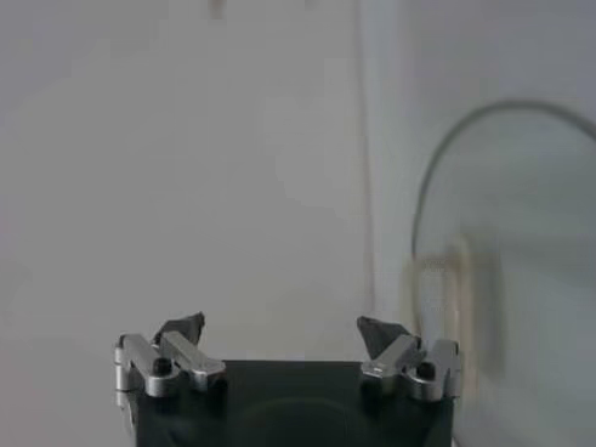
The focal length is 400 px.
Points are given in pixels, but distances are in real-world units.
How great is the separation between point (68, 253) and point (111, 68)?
27.3 cm

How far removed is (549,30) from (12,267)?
2.191 ft

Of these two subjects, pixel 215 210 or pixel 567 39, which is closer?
pixel 567 39

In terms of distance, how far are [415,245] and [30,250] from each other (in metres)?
0.530

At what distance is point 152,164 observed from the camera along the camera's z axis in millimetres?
563

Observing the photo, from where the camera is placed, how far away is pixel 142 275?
1.908 feet

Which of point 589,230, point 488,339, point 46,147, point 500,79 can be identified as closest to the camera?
point 589,230

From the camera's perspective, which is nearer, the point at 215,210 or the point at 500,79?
the point at 500,79

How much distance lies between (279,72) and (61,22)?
1.004 feet

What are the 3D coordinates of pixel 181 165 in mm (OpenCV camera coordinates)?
(-170, -83, 568)

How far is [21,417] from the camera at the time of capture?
57.9 cm

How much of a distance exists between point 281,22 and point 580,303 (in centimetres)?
49.5

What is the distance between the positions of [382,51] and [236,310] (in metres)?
0.406

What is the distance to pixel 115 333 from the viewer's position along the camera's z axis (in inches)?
23.11

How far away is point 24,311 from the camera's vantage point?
564mm

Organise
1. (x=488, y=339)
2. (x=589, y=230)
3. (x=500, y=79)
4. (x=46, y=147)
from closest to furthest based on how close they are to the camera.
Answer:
1. (x=589, y=230)
2. (x=500, y=79)
3. (x=488, y=339)
4. (x=46, y=147)

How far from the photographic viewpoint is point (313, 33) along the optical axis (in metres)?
0.563

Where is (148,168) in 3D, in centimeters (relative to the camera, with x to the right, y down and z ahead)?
(-21.7, -8.0, 56.3)

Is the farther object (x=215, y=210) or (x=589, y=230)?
(x=215, y=210)

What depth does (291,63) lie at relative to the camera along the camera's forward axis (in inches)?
22.25

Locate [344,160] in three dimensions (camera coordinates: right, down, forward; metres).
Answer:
(0.066, -0.091, 0.589)

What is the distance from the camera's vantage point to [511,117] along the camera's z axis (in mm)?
266

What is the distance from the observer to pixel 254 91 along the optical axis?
565mm
